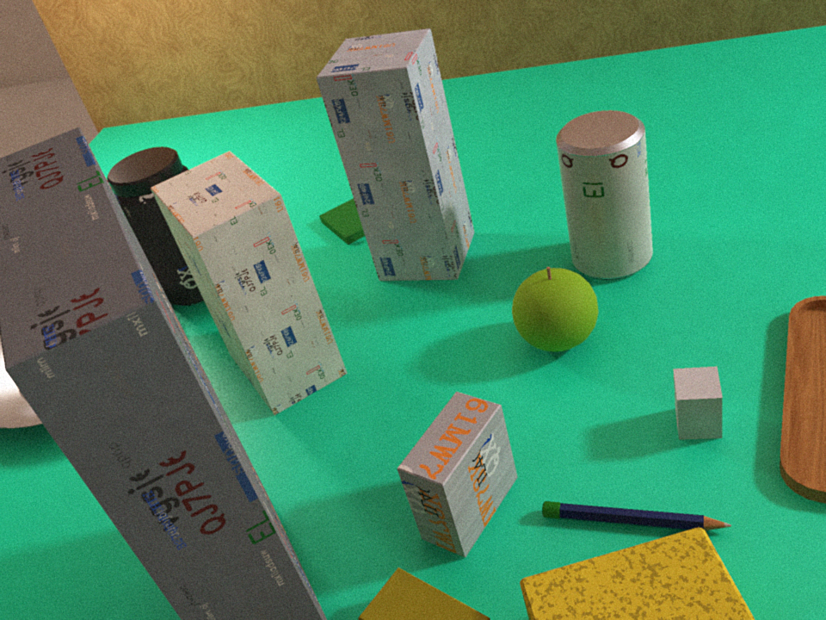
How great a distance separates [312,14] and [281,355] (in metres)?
0.58

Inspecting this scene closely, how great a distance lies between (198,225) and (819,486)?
0.42 meters

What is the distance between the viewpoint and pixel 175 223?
23.63 inches

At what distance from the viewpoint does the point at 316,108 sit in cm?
109.6

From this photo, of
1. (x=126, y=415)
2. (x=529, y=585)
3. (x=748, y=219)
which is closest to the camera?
(x=126, y=415)

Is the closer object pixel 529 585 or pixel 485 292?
pixel 529 585

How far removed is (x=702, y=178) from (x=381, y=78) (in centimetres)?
32.7

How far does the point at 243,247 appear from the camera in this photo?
0.58 metres

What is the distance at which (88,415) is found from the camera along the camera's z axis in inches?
11.38

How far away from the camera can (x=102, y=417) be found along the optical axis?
0.957 feet

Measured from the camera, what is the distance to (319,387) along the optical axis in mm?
665

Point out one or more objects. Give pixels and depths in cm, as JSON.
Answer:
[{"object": "box", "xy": [459, 473], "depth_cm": 48.7}, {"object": "can", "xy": [606, 193], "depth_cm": 63.7}]

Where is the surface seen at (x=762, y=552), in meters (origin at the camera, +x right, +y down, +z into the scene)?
(0.196, 0.136, 0.476)

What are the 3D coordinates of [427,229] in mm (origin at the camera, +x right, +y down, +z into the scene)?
(12, -68, 711)

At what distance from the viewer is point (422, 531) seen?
52.7 centimetres

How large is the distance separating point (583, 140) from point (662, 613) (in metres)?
0.35

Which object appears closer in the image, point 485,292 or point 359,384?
point 359,384

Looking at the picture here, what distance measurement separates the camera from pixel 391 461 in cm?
59.1
